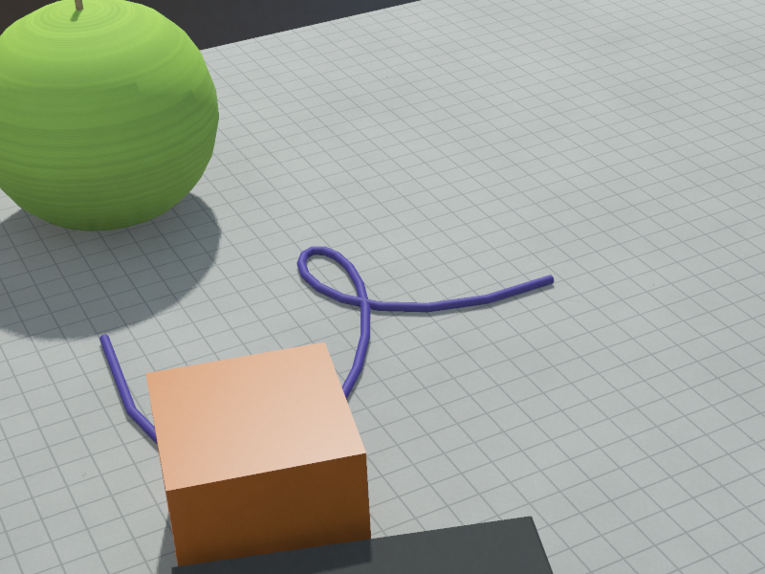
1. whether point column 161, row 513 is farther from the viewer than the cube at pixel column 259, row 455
Yes.
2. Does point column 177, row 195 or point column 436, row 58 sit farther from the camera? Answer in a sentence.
Given point column 177, row 195 and point column 436, row 58, the farther one from the lens is point column 436, row 58.
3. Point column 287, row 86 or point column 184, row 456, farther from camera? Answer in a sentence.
Of point column 287, row 86 and point column 184, row 456, the more remote from the camera is point column 287, row 86.
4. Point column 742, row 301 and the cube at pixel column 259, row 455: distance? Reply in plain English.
Straight-line distance, point column 742, row 301 to the cube at pixel column 259, row 455: 191 mm.
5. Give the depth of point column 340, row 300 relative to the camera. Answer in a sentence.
The image puts point column 340, row 300 at a depth of 438 mm.
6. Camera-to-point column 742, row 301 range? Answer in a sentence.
Looking through the camera, point column 742, row 301 is about 432 mm away.
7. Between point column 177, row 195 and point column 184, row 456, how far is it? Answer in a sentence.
Taking depth into account, point column 184, row 456 and point column 177, row 195 are 176 mm apart.
